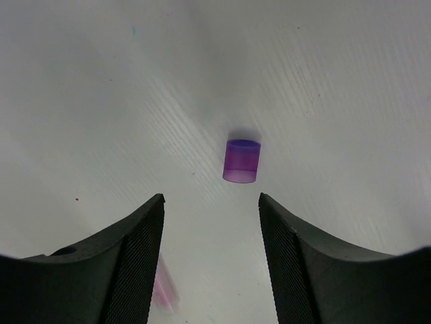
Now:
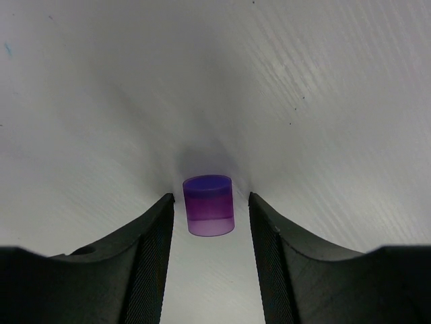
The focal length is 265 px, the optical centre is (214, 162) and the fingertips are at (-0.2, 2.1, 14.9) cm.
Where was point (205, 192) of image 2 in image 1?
[243, 148]
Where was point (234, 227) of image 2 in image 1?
[255, 180]
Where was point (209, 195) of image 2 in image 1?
[244, 151]
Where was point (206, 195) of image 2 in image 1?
[244, 150]
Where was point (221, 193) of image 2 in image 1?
[253, 152]
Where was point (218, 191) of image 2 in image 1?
[251, 150]
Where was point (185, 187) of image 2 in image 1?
[228, 143]
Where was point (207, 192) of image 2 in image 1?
[244, 148]
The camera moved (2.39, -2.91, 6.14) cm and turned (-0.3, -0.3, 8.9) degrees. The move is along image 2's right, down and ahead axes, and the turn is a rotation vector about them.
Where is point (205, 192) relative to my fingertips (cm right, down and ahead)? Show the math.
Same point in image 1: (243, 148)
Lens distortion: small
With the camera's turn undone = (243, 148) rotated by (0.3, 0.3, -8.9) degrees = (242, 142)
Disparity in y = 142 − 192 = -50 px
Pixels from centre = 142 − 162 = -20 px
Depth = (focal length × move down − pixels from centre × move ahead) / disparity = (265 × (-2.91) − (-20) × 6.14) / (-50) = (-771.15 − (-122.8)) / (-50) = -648.35 / (-50) = 13.0 cm
Right of the camera = (x − centre x) × depth / focal length = (205 − 214) × 13.0 / 265 = -0.4 cm
Down from the camera = (y − centre y) × depth / focal length = (192 − 162) × 13.0 / 265 = 1.5 cm
From the fingertips = (right, down, depth) − fingertips = (-0.4, 1.5, 13.0) − (-0.2, 2.1, 14.9) = (-0.2, -0.6, -1.9) cm
Between the fingers? no
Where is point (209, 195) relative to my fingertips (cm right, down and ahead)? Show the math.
Same point in image 1: (244, 151)
Lens distortion: small
With the camera's turn undone = (244, 151) rotated by (0.3, 0.3, -8.9) degrees = (243, 145)
Disparity in y = 145 − 195 = -50 px
Pixels from centre = 145 − 162 = -17 px
Depth = (focal length × move down − pixels from centre × move ahead) / disparity = (265 × (-2.91) − (-17) × 6.14) / (-50) = (-771.15 − (-104.38)) / (-50) = -666.77 / (-50) = 13.3 cm
Right of the camera = (x − centre x) × depth / focal length = (209 − 214) × 13.3 / 265 = -0.3 cm
Down from the camera = (y − centre y) × depth / focal length = (195 − 162) × 13.3 / 265 = 1.7 cm
From the fingertips = (right, down, depth) − fingertips = (-0.3, 1.7, 13.3) − (-0.2, 2.1, 14.9) = (-0.1, -0.4, -1.6) cm
Between the fingers? maybe
